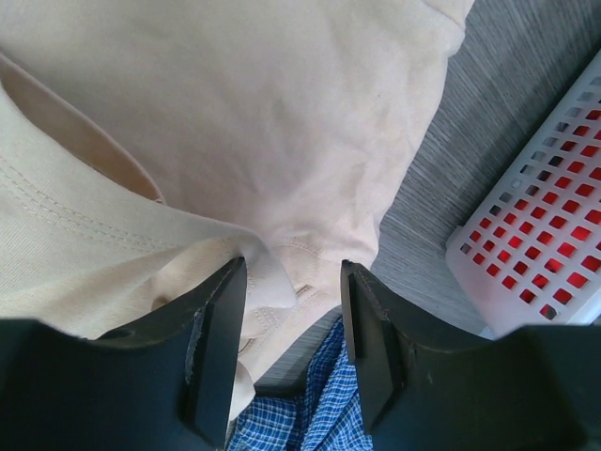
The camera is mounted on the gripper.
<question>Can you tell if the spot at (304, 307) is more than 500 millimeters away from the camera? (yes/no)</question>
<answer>No.</answer>
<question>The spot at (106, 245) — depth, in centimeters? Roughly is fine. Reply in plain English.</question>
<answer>From the lens, the spot at (106, 245) is about 14 centimeters away.</answer>
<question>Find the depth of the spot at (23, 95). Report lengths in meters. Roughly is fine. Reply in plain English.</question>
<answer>The spot at (23, 95) appears at a camera distance of 0.12 meters.</answer>
